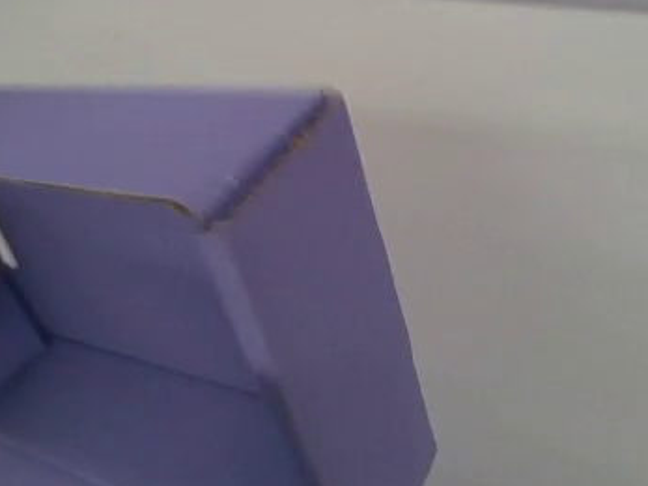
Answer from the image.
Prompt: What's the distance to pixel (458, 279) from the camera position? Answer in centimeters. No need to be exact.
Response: 37

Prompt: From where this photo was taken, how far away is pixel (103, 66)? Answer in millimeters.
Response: 558

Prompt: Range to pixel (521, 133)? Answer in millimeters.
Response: 420

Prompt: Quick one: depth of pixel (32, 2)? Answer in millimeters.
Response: 651

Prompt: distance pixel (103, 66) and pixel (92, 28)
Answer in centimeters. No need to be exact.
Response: 6

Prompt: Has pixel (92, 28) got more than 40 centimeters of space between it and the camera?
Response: Yes

